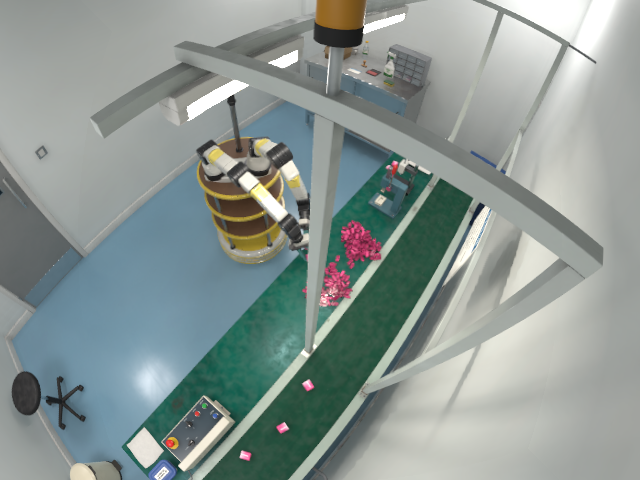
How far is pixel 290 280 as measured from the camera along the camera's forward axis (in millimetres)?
1676

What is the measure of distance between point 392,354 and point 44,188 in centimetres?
279.6

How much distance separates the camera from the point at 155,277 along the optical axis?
242.0cm

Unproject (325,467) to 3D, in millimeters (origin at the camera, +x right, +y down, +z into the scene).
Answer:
(36, 1496, 1644)

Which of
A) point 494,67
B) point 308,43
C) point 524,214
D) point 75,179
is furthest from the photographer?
point 308,43

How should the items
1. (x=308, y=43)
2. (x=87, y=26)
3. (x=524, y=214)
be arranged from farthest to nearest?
(x=308, y=43) → (x=87, y=26) → (x=524, y=214)

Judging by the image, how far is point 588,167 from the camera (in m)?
0.679

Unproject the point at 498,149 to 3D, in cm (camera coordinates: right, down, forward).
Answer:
(189.3, -96.0, 279.5)

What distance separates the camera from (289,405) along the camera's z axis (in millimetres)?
1316

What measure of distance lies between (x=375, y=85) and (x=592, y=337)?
108.90 inches

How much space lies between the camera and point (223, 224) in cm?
211.6

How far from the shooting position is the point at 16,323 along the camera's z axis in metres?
1.895

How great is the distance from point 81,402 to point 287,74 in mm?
2829

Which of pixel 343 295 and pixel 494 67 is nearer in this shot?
pixel 343 295

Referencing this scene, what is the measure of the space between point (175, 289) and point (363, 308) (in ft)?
5.384

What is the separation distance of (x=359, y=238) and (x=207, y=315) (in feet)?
4.448

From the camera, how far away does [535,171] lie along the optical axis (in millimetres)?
1377

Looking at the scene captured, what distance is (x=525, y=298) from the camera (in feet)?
1.097

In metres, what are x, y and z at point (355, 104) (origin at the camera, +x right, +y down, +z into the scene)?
(0.040, -0.154, 0.325)

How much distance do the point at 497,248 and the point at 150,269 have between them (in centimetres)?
265.3

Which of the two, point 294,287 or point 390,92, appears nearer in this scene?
point 294,287

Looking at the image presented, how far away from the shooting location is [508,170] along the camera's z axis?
116.1 cm

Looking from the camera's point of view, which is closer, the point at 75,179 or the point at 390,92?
the point at 75,179
